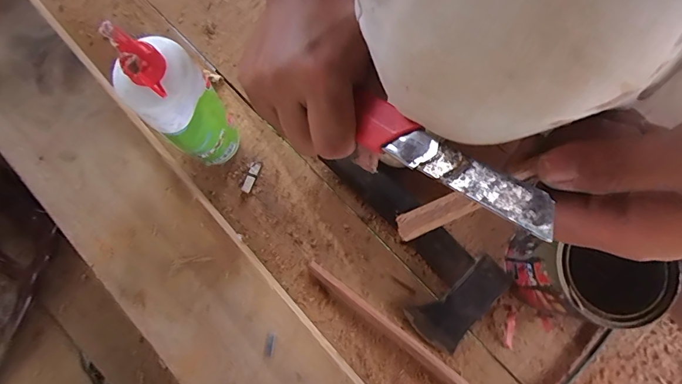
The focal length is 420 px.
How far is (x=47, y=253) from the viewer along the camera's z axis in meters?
0.480

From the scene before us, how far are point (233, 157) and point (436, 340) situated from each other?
1.052ft

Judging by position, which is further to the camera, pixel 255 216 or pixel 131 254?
pixel 255 216

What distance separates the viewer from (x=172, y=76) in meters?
0.341

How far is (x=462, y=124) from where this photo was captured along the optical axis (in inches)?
7.25

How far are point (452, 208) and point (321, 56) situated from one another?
10.6 cm

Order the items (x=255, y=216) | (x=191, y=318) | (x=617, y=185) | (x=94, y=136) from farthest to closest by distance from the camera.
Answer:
(x=255, y=216) > (x=94, y=136) > (x=191, y=318) > (x=617, y=185)

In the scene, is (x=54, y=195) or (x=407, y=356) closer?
(x=54, y=195)

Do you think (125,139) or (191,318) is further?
(125,139)

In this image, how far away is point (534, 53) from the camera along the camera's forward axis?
0.452 feet

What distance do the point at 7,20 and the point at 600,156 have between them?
56.7 cm

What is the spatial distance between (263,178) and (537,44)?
0.408 metres

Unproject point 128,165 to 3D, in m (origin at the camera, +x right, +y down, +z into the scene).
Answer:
(-0.218, -0.027, 0.430)

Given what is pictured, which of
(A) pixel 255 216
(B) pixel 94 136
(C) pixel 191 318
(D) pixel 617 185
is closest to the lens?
(D) pixel 617 185

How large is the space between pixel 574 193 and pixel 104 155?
1.411 ft

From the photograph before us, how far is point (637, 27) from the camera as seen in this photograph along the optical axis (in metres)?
0.130

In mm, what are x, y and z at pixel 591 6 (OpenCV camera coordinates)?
(76, -56, 127)

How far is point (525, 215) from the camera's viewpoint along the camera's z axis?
172 millimetres

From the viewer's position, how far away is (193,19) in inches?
21.55

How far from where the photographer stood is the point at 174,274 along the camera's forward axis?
40.9 centimetres

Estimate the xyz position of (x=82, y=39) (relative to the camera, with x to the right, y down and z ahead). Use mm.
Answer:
(-342, -201, 553)

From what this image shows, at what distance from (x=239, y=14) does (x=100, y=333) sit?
0.426 m

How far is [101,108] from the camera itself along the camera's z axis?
0.448 metres
